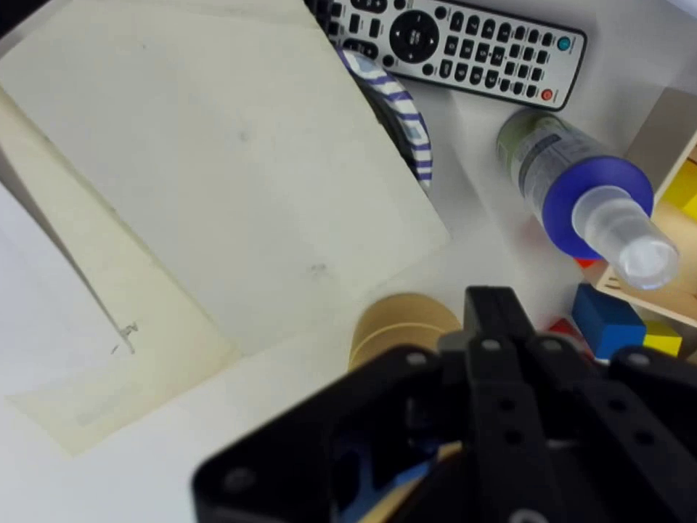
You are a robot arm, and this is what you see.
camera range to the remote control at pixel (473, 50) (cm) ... 33
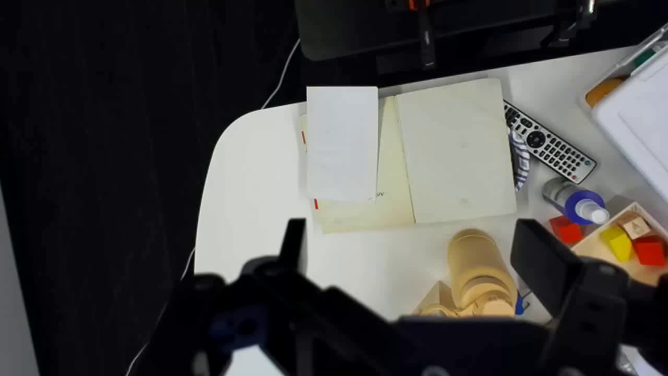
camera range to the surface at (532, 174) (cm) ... 69
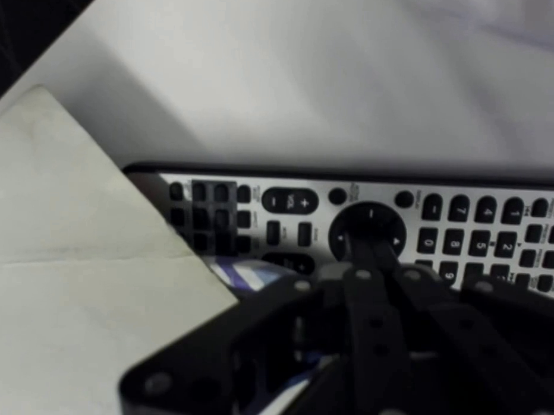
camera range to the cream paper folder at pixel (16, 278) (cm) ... 17
